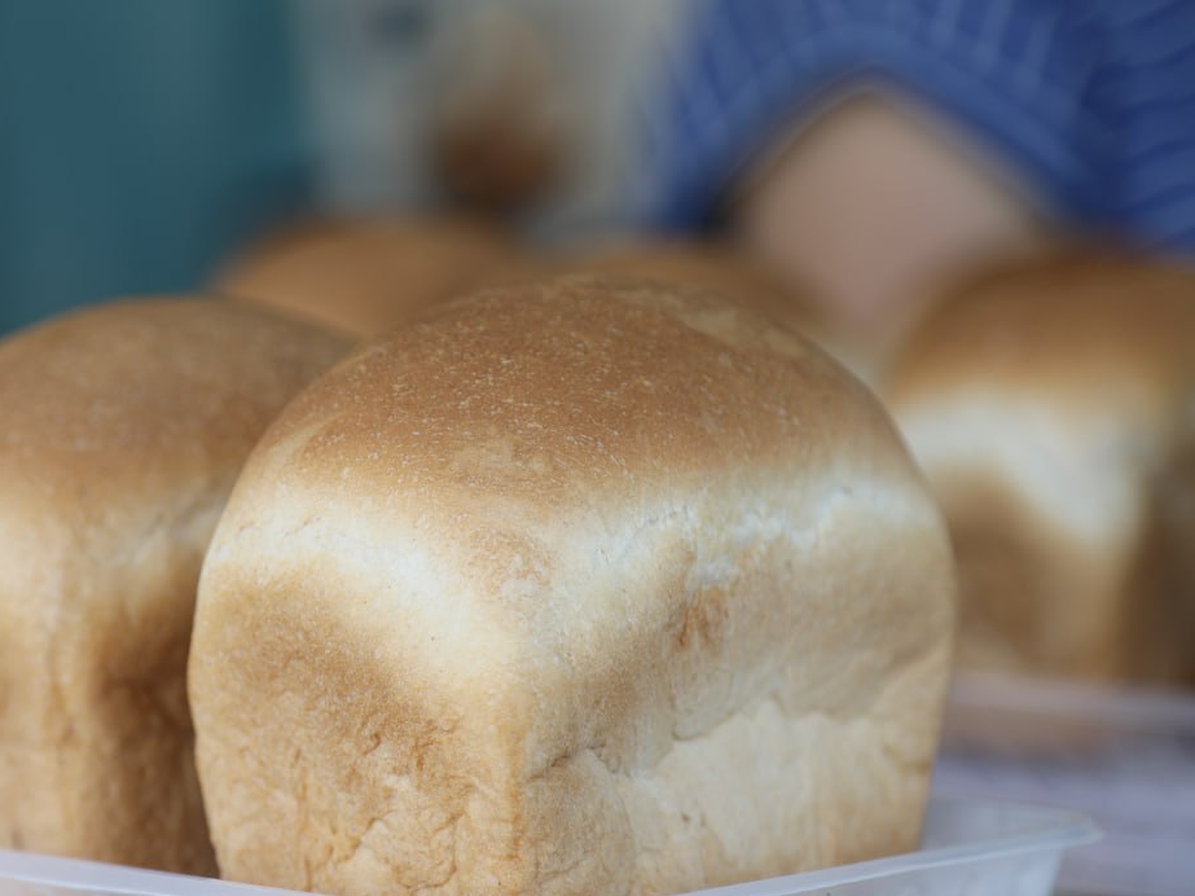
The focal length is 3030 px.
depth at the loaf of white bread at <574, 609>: 51 centimetres
